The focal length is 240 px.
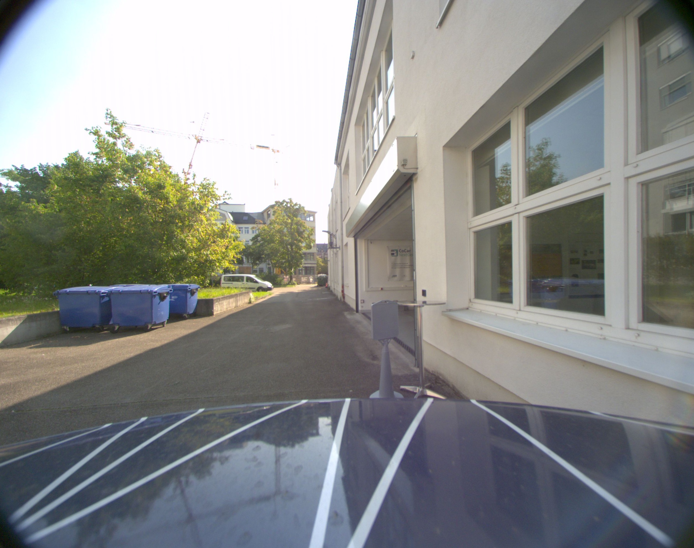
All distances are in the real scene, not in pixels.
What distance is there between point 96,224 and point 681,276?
1720 cm

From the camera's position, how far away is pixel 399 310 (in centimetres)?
1021

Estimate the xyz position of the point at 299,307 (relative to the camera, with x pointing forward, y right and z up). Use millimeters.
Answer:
(13466, -2714, -1706)

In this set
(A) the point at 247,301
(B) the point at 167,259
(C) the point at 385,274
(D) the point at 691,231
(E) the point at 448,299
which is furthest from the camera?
(A) the point at 247,301

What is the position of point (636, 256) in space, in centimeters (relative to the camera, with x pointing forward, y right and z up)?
(147, 174, 12)

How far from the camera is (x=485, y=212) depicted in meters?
3.14

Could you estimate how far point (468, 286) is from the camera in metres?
3.09

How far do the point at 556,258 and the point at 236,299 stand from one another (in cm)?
1274

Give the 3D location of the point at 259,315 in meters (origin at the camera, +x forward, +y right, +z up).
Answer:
(10.96, -4.00, -1.73)

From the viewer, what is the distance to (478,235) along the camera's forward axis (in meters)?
2.95

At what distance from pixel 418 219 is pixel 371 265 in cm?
649

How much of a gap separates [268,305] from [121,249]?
7703 millimetres

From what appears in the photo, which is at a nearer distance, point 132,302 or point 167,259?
point 132,302

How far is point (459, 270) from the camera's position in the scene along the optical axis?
308 cm

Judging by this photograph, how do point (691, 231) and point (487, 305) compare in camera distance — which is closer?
point (487, 305)

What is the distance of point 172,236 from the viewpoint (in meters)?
12.1

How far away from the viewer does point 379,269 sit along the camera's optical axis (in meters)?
10.3

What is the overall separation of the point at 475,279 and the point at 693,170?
191 centimetres

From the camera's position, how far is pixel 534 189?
218 cm

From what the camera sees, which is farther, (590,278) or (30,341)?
(30,341)

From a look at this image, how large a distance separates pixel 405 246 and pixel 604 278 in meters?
6.64

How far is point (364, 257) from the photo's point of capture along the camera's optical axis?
10190 mm

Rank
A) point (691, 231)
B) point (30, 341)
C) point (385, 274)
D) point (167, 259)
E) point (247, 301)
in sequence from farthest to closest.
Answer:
point (247, 301) → point (167, 259) → point (385, 274) → point (30, 341) → point (691, 231)
